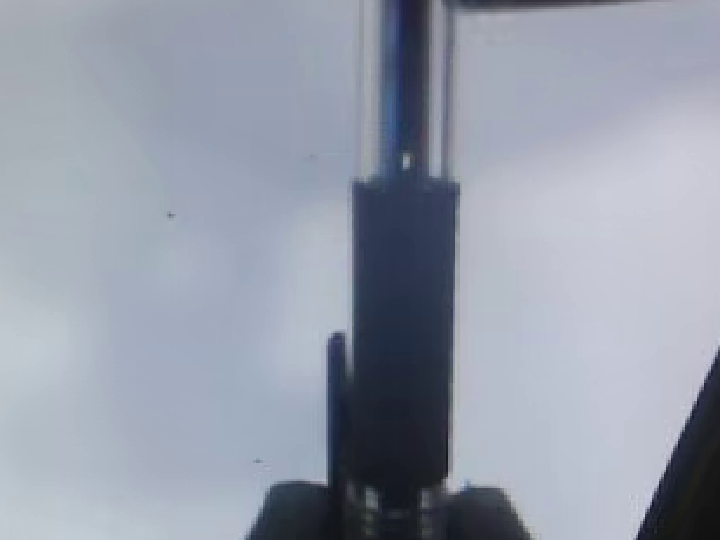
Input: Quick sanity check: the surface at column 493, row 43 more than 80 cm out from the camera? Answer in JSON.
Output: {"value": false}
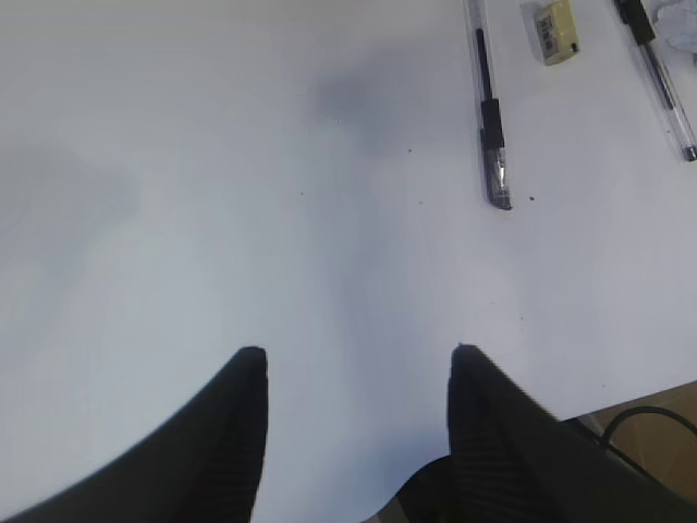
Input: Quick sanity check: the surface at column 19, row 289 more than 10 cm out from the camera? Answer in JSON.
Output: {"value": true}
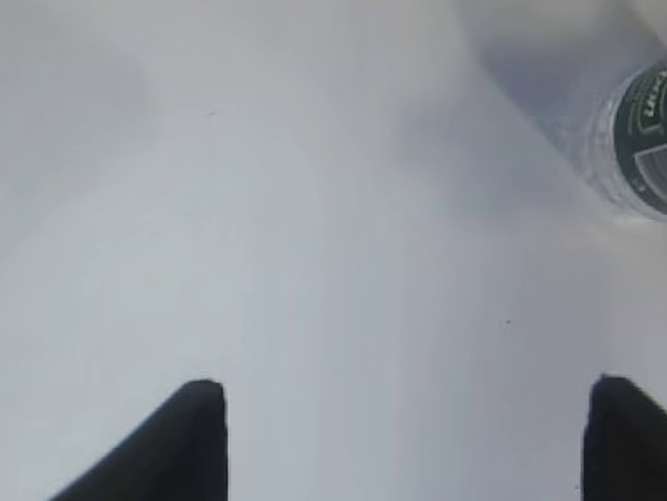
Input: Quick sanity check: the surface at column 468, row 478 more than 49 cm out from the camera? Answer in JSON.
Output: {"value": false}
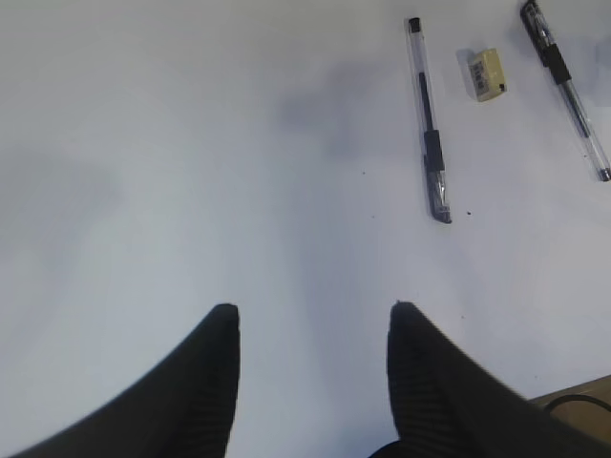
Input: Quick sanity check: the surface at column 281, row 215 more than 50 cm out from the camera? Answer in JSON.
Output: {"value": false}
